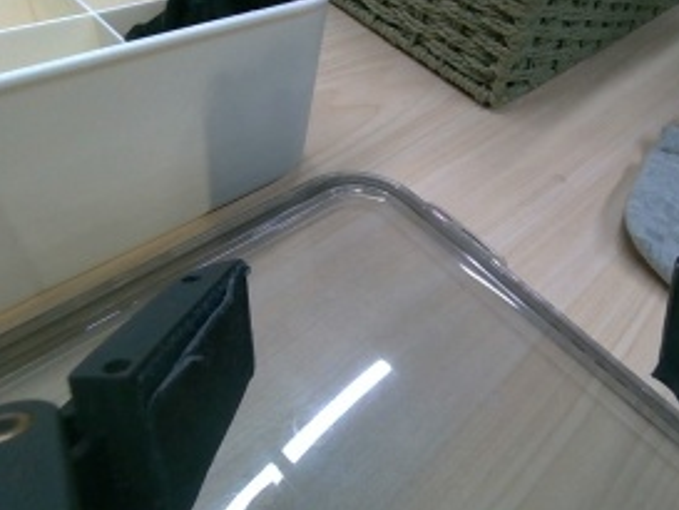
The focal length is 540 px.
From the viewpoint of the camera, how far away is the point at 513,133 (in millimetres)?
262

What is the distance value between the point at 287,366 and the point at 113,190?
0.07 meters

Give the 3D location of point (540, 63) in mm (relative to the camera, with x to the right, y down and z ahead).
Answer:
(107, -102, 276)

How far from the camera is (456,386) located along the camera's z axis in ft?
0.56

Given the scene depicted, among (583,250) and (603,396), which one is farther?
(583,250)

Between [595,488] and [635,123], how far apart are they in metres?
0.21

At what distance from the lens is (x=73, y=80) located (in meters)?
0.13

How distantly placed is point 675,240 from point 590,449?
0.11 metres

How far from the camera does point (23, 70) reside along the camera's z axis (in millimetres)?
124

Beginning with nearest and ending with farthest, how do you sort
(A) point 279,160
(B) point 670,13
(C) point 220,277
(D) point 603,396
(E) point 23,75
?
1. (C) point 220,277
2. (E) point 23,75
3. (D) point 603,396
4. (A) point 279,160
5. (B) point 670,13

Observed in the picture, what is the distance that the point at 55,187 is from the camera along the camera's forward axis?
14.9 centimetres

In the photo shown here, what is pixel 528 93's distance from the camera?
28.6 cm

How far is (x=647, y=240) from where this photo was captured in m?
0.21

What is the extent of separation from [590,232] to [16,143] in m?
0.20

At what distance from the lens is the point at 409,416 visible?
162mm

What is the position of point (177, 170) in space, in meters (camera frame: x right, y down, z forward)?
(-0.050, -0.026, 0.175)

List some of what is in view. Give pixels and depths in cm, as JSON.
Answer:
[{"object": "divided box", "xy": [65, 143], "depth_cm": 14.1}]

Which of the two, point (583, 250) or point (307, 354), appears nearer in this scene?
point (307, 354)
